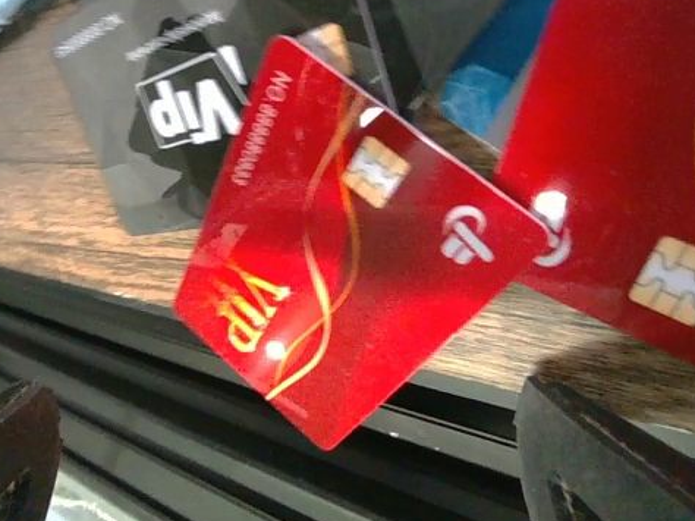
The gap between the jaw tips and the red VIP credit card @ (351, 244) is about 0.03 m.
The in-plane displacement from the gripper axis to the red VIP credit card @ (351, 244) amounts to 0.01 m right and 0.02 m up.
